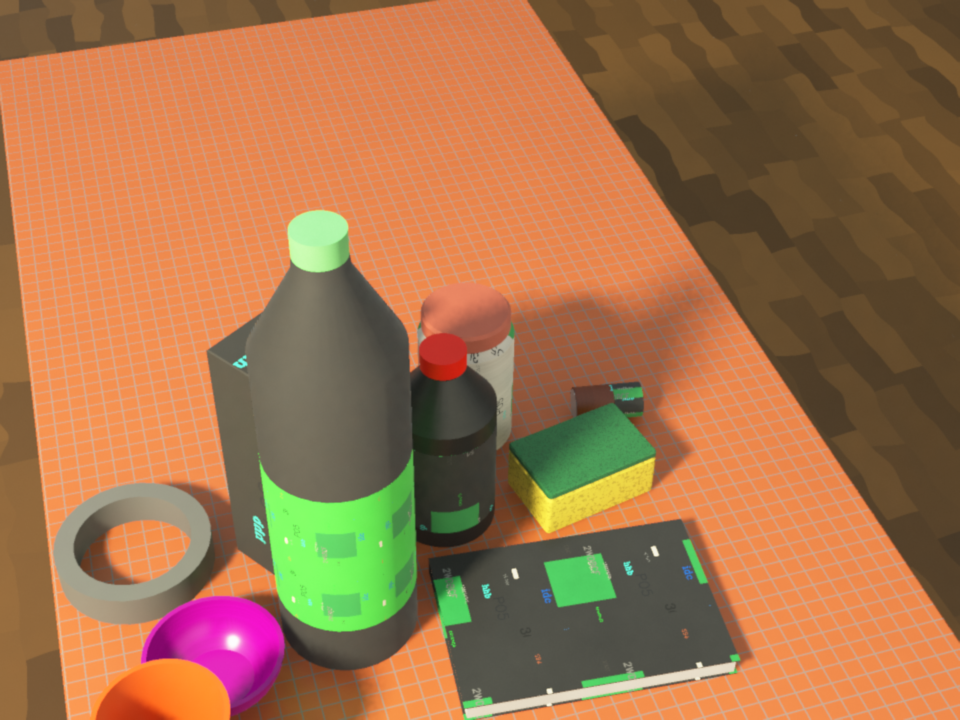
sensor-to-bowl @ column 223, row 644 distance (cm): 90.2
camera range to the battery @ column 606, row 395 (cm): 104.6
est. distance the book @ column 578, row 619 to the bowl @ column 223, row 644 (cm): 22.4
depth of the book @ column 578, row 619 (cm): 90.9
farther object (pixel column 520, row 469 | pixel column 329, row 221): pixel column 520, row 469
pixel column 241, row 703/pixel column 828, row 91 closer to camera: pixel column 241, row 703
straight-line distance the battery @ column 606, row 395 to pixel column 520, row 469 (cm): 10.3
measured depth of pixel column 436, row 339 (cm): 90.2
